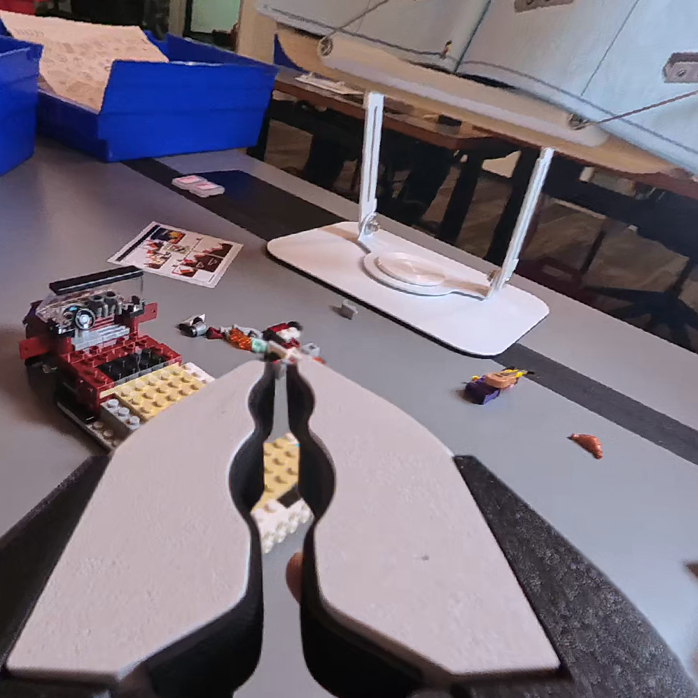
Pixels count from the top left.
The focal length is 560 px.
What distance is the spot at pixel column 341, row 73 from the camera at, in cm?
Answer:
About 45.1cm from the camera.
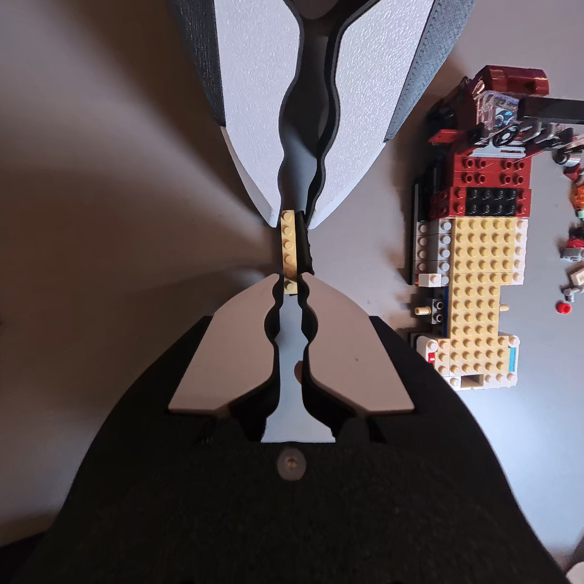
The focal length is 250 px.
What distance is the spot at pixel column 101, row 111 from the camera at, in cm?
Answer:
About 13.3cm from the camera.
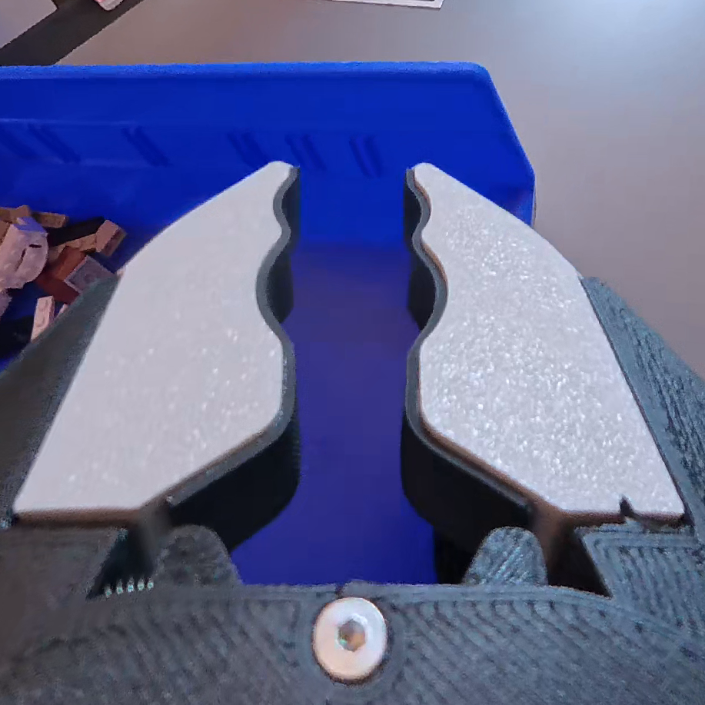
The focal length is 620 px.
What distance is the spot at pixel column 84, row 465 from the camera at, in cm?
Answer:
About 7.1cm from the camera.
